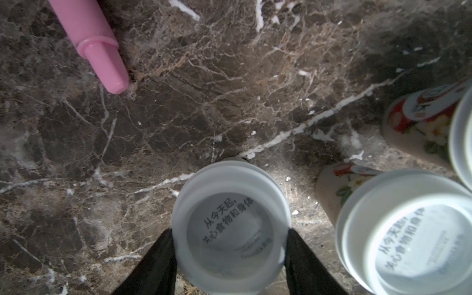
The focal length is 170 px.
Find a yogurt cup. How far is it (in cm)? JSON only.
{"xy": [412, 243], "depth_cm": 9.0}
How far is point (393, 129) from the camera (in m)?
0.13
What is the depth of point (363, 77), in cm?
14.2
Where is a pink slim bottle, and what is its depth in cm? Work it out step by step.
Position in the image: (81, 16)
Edges: (77, 50), (112, 31)
Apparent span = √((112 − 77)² + (50 − 31)²) = 40 px
Actual span ≈ 3.1 cm
Distance = focal length × actual span / apparent span = 170 × 3.1 / 40 = 13.2 cm
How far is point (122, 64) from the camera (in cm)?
14.9
